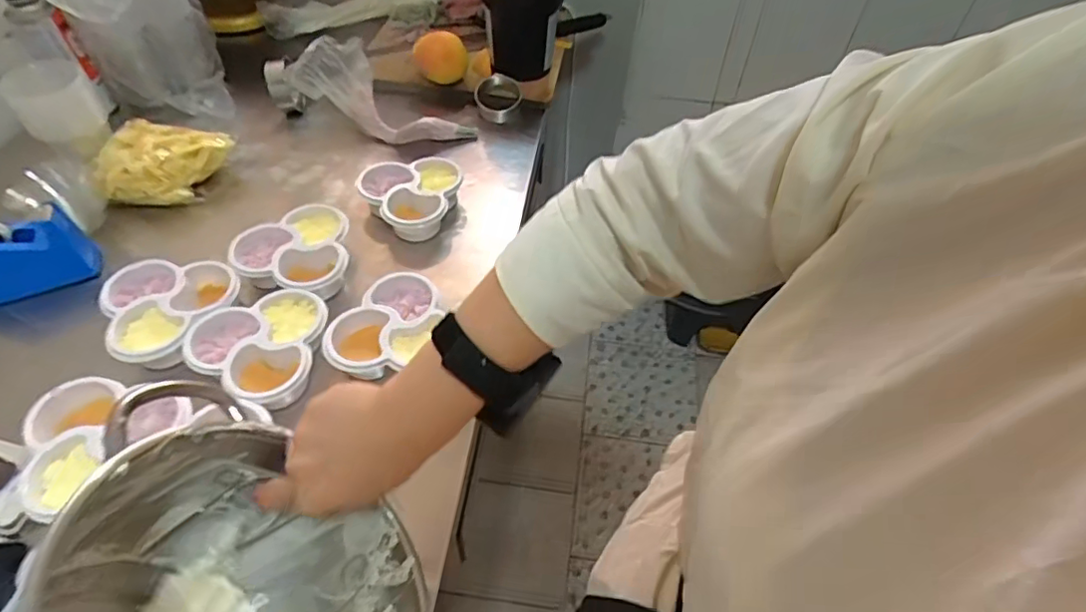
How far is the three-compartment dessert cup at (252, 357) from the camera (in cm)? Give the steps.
Edge pixels: (183, 347), (316, 347)
Actual span: about 14.8 cm
Apparent span = 316 - 183 = 133 px
Focal length: about 570 px
Distance from the camera = focal length * actual span / apparent span = 570 * 14.8 / 133 = 63.4 cm
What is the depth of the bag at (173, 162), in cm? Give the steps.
Edge pixels: (99, 150), (218, 170)
Actual span: about 16.7 cm
Apparent span = sqrt((218 - 99)^2 + (170 - 150)^2) = 121 px
Distance from the camera = focal length * actual span / apparent span = 570 * 16.7 / 121 = 78.7 cm
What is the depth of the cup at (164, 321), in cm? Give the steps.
Edge pixels: (114, 358), (235, 272)
Actual span: about 17.3 cm
Apparent span = sqrt((235 - 114)^2 + (358 - 272)^2) = 148 px
Distance from the camera = focal length * actual span / apparent span = 570 * 17.3 / 148 = 66.6 cm
